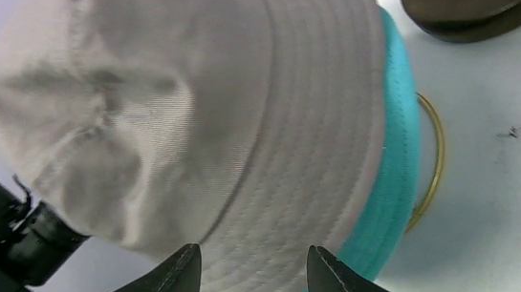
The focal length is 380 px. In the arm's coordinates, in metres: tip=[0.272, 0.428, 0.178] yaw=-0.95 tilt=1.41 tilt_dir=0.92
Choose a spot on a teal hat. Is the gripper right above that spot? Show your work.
Teal hat: at (372, 242)
Spot straight below the gripper: (497, 281)
Gap right in the image ≈ -0.007 m
Gap up in the image ≈ 0.014 m
Image right, in the arm's axes = (cos(yaw), sin(yaw)) = (cos(-0.95), sin(-0.95)) = (0.582, -0.813)
Image up, in the arm's axes = (-sin(yaw), cos(yaw)) = (0.813, 0.582)
Move = gap right × image right + gap up × image up = -0.007 × (0.582, -0.813) + 0.014 × (0.813, 0.582) = (0.007, 0.014) m
Goal = tip + move = (0.272, 0.428) + (0.007, 0.014) = (0.279, 0.442) m
Distance to move = √(0.007² + 0.014²) = 0.016 m
Lined up (within 0.02 m)? 0.016 < 0.02, so yes
